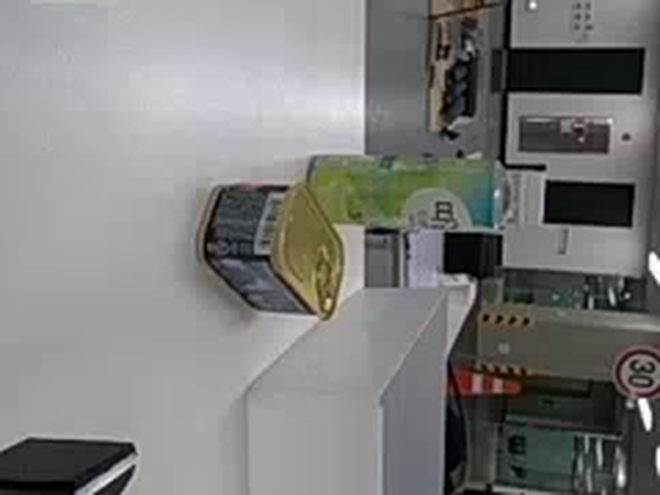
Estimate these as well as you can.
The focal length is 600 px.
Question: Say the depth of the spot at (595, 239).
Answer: 819 cm

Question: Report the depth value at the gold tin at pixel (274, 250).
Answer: 32 cm

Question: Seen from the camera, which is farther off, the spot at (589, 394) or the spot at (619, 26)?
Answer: the spot at (589, 394)

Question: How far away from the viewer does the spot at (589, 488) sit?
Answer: 868 cm

